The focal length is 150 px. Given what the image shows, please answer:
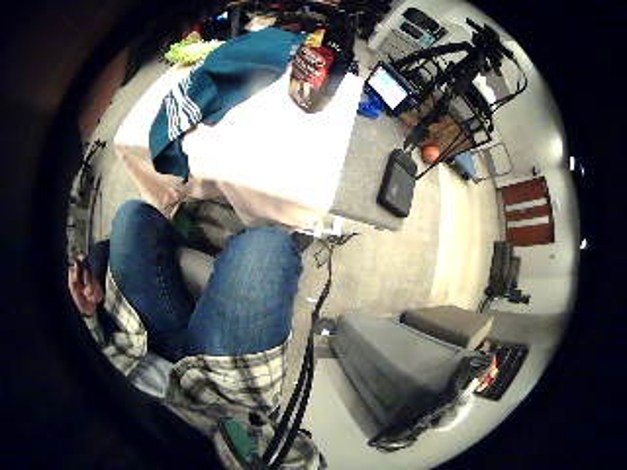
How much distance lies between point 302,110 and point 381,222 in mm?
265

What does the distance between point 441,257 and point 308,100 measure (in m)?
1.590

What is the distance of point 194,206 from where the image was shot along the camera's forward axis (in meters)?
0.679

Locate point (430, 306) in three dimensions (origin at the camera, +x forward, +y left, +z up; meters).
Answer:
(1.034, -1.027, -0.736)

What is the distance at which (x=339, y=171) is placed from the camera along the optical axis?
0.807ft

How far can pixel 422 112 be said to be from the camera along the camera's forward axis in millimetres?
312

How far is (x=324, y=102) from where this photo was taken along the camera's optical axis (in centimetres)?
21.7

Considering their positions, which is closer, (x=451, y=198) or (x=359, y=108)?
(x=359, y=108)

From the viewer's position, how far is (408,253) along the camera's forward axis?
0.967 m

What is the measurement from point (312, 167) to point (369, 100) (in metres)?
0.278

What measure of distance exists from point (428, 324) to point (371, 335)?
17.35 inches

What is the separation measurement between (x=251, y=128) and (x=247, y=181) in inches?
3.93

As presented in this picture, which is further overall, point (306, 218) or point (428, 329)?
point (428, 329)

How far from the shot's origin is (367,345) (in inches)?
19.66

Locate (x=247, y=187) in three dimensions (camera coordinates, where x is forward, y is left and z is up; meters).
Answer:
(0.213, 0.109, 0.062)

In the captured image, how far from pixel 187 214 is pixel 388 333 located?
1.279m

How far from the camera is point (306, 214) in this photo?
0.246m

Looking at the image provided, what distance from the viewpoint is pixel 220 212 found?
27.45 inches

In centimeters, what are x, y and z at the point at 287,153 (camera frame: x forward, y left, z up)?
(22.5, 5.1, 12.0)

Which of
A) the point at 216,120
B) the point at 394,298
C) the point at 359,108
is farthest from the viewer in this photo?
the point at 394,298

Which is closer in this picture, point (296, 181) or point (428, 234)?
point (296, 181)

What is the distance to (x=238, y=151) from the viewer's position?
0.667ft

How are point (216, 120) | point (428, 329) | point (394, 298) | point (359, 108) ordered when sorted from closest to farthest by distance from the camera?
1. point (216, 120)
2. point (359, 108)
3. point (428, 329)
4. point (394, 298)
